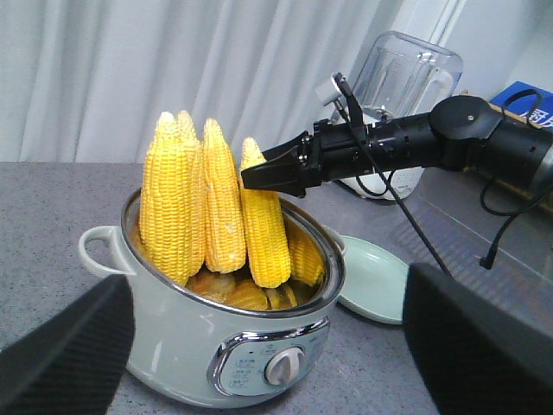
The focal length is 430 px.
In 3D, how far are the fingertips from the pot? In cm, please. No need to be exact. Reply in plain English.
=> 27 cm from the fingertips.
